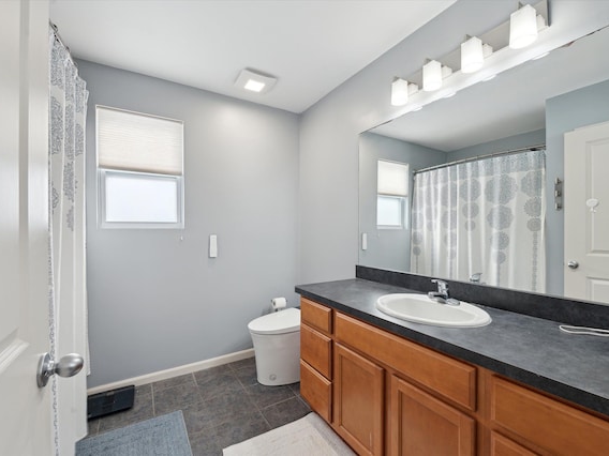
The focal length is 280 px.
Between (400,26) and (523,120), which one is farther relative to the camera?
(400,26)

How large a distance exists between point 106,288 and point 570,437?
8.67 ft

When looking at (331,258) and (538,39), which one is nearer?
(538,39)

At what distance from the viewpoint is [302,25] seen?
1773 millimetres

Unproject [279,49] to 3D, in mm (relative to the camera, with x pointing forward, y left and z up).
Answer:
(2007, 176, 1265)

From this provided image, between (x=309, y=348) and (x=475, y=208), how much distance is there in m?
1.32

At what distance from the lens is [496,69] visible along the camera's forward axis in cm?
141

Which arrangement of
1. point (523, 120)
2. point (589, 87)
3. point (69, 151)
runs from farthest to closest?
1. point (69, 151)
2. point (523, 120)
3. point (589, 87)

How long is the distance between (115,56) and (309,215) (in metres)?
1.98

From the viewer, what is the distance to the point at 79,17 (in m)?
1.73

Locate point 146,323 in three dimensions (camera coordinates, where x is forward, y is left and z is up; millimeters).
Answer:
(2326, 1282, -780)

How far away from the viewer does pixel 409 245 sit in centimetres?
191

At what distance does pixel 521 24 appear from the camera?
125 cm

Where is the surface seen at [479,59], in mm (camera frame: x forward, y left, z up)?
(1434, -904, 870)

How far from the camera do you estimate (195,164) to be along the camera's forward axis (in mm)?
2531

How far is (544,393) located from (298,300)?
94.1 inches

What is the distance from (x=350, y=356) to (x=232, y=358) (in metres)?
1.59

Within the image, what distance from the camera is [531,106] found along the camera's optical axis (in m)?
1.32

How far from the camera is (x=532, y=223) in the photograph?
1.31 metres

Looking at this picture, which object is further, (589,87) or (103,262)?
(103,262)

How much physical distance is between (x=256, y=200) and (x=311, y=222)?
1.93ft

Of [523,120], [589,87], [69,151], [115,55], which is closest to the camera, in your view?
[589,87]

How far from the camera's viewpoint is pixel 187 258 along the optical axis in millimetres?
2498
